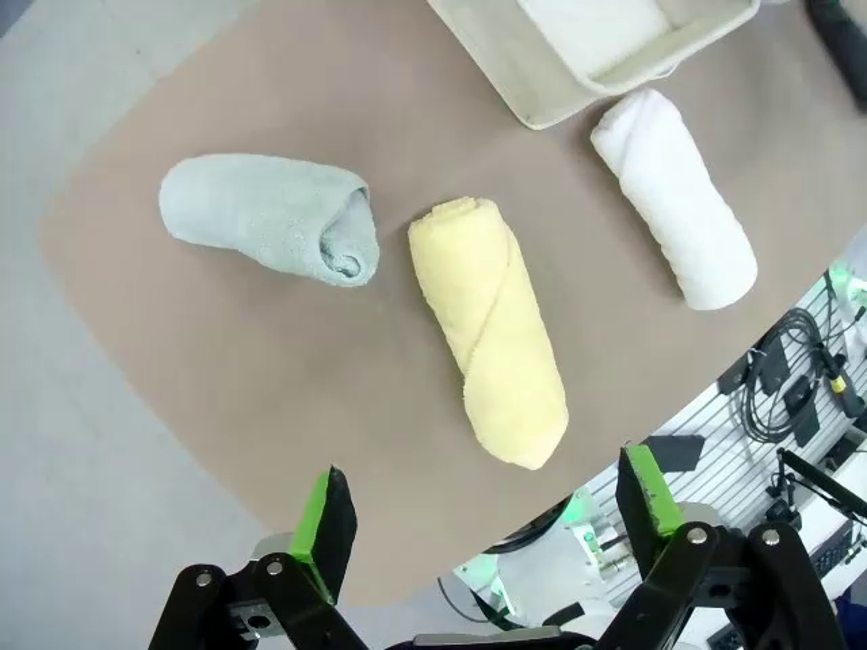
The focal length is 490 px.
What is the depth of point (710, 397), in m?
0.691
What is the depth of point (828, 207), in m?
0.477
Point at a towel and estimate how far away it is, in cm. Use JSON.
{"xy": [470, 271], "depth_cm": 37.3}
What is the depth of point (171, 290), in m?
0.416
